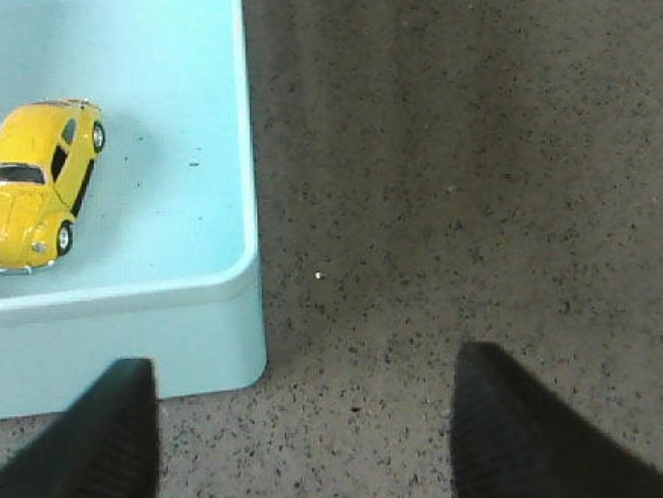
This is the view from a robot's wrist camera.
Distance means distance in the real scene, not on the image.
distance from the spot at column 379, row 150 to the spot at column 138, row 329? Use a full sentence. The estimated distance from the spot at column 138, row 329 to the spot at column 379, row 150 is 18.9 cm.
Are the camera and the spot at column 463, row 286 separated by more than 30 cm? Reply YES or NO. YES
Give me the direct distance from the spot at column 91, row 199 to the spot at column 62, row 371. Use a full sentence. distance from the spot at column 91, row 199 to the spot at column 62, row 371 is roughly 13.2 cm
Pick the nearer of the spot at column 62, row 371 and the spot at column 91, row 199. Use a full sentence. Looking at the spot at column 62, row 371 and the spot at column 91, row 199, the camera sits closer to the spot at column 62, row 371.
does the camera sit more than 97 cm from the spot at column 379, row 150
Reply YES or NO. NO
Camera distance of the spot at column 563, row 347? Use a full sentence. From the look of it, the spot at column 563, row 347 is 33.6 cm from the camera.
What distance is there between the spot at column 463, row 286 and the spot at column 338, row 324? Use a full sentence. Between the spot at column 463, row 286 and the spot at column 338, row 324, the distance is 6.3 cm.
